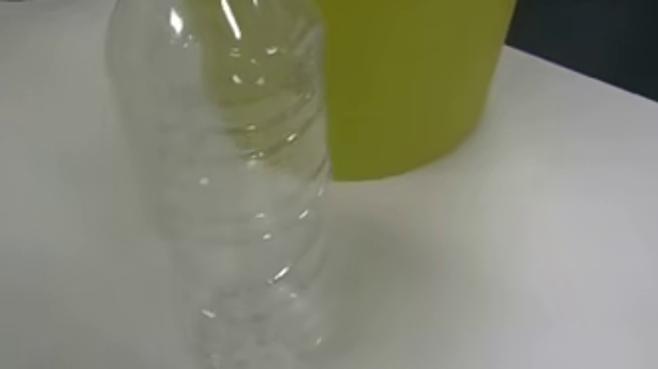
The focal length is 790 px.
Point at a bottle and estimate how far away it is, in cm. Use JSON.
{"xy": [214, 66], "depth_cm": 20.5}
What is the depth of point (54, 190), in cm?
41.9
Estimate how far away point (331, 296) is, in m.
0.354
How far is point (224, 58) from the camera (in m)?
0.205
